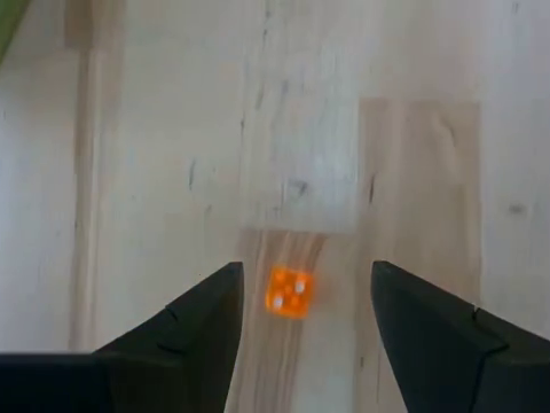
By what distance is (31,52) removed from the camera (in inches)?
5.46

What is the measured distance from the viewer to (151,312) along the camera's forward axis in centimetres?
13.1

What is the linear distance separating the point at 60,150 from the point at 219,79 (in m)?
0.06

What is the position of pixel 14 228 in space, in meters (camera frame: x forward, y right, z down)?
(0.134, -0.095, 0.008)

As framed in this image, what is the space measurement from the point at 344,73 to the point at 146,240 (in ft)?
0.31

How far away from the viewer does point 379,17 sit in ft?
0.45

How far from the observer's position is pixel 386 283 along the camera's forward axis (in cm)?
9.4

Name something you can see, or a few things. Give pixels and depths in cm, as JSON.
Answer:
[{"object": "tiny orange die", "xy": [289, 291], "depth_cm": 12.3}]

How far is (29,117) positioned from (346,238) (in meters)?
0.12

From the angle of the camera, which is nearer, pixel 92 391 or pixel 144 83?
pixel 92 391

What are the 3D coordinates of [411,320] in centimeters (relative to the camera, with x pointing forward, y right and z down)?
(8.2, 3.0, 2.5)

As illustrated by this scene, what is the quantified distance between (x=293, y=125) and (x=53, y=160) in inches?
3.50

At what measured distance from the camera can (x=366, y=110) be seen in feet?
0.44

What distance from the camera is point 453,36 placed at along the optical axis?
5.30 inches

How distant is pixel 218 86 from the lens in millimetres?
136

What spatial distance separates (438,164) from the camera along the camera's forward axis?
5.18 inches

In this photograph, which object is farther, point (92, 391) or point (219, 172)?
point (219, 172)

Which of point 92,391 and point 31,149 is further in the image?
point 31,149
